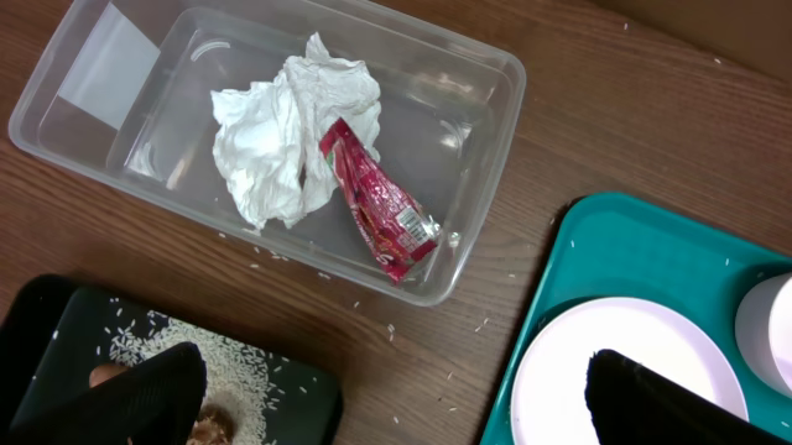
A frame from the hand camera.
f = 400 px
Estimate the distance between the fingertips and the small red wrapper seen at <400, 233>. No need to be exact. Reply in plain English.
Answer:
The gap between the jaw tips and the small red wrapper seen at <400, 233> is about 25 centimetres.
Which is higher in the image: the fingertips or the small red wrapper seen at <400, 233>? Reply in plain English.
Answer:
In the image, the small red wrapper seen at <400, 233> appears higher than the fingertips.
